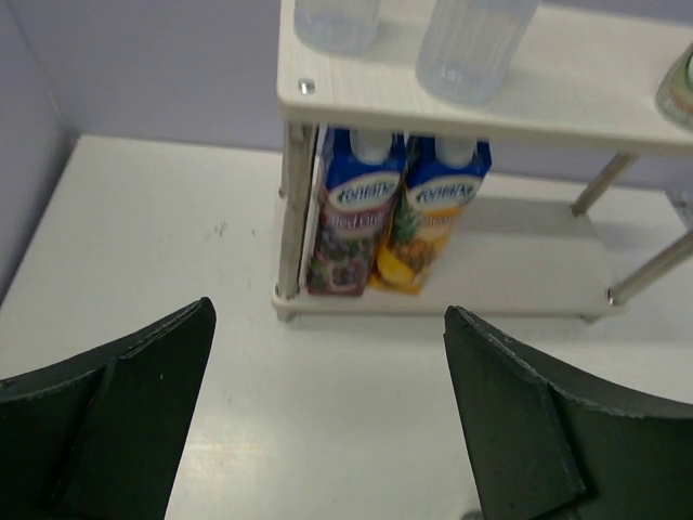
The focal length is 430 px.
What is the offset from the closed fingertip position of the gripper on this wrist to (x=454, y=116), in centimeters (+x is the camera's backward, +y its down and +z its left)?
(-14.9, -12.1, -8.3)

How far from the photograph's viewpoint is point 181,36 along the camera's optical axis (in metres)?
0.57

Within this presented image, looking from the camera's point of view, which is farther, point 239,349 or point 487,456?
point 239,349

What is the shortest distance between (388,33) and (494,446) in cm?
33.7

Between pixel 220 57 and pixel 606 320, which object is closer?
pixel 220 57

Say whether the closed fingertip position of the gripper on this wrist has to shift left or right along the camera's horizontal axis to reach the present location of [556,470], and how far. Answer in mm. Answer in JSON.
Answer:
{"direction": "right", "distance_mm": 42}

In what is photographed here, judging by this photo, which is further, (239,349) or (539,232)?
(539,232)

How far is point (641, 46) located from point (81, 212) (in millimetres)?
713

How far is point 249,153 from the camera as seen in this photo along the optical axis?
72.5cm

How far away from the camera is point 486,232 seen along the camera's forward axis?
2.046ft

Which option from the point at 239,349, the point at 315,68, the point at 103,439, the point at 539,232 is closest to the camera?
the point at 103,439

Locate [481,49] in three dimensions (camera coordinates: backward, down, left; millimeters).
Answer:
(-271, -138, -88)

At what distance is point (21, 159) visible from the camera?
1.859ft

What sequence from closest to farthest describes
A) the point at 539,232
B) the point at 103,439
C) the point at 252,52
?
the point at 103,439, the point at 252,52, the point at 539,232

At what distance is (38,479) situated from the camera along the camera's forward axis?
6.6cm

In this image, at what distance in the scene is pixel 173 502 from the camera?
1.437 ft

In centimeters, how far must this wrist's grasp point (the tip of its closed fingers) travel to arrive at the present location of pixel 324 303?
37.1

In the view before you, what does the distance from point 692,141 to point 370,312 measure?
0.39 metres

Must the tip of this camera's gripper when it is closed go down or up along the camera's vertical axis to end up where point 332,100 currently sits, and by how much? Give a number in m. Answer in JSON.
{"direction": "up", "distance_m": 0.128}

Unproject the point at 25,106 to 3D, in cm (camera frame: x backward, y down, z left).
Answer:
(-56.8, -21.2, 43.3)

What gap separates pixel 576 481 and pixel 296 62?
304mm

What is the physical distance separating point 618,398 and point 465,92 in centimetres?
27.0

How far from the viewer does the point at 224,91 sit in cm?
64.0

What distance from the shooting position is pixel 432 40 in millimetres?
288

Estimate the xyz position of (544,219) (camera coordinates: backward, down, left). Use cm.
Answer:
(-65.7, -6.8, -31.0)

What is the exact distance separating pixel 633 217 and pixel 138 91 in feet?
2.91

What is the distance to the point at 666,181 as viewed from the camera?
83.6cm
